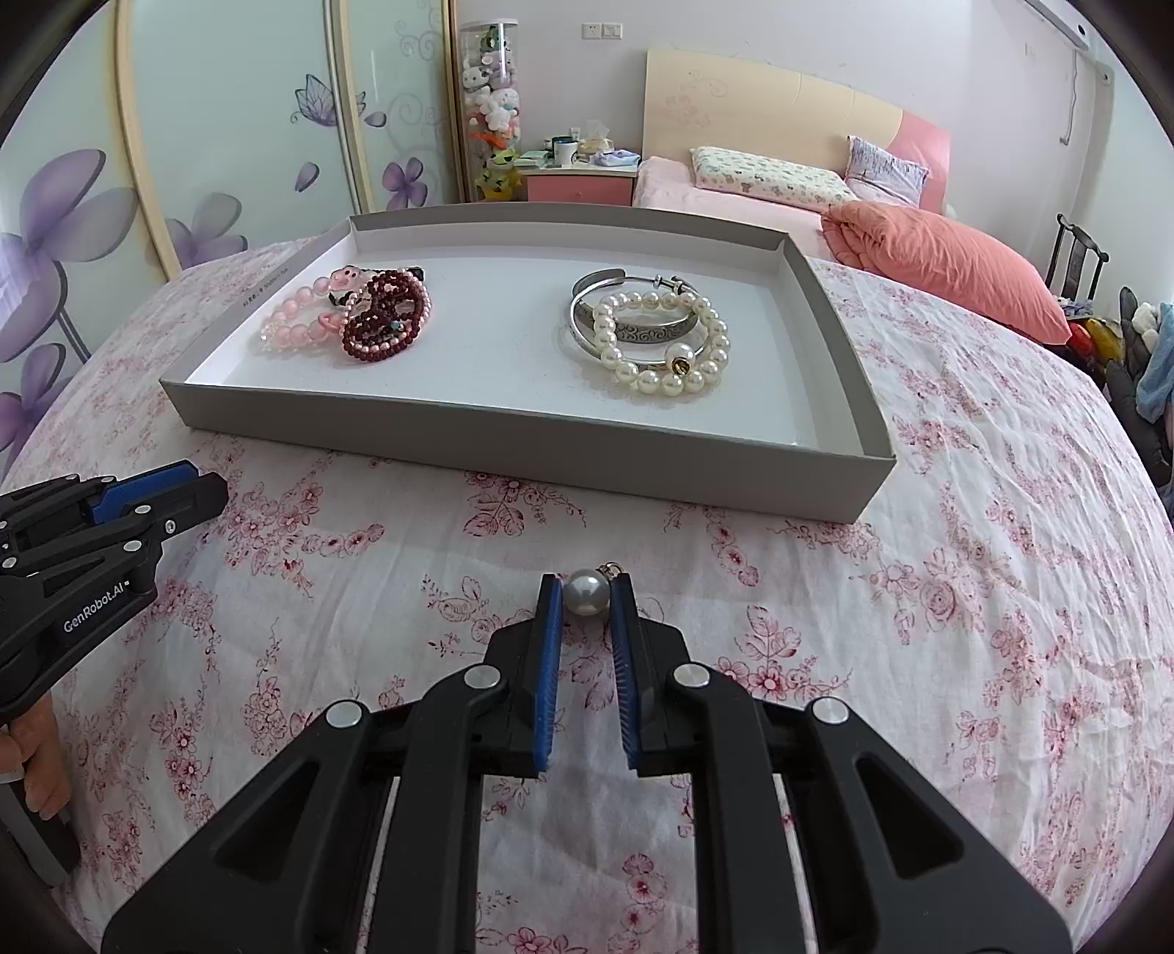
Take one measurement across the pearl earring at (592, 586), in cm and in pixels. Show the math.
Physical size ≈ 1.3 cm
Edges: (588, 569), (599, 614)
Size in the image = √((599 - 588)² + (614 - 569)²) = 46 px
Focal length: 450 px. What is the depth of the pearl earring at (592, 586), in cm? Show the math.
Depth = focal length · physical size / size in the image = 450 · 1.3 / 46 = 12.7 cm
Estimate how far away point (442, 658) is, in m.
0.116
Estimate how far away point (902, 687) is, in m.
0.104
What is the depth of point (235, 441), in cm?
17.0
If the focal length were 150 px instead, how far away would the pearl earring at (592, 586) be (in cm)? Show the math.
Depth = focal length · physical size / size in the image = 150 · 1.3 / 46 = 4.2 cm
